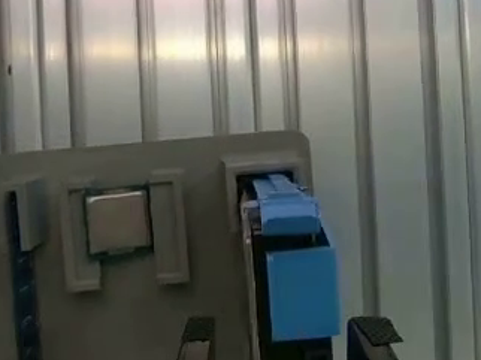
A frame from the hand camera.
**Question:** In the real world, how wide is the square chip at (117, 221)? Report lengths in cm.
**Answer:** Approximately 3.3 centimetres.

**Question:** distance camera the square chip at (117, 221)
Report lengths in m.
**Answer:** Approximately 0.313 metres.

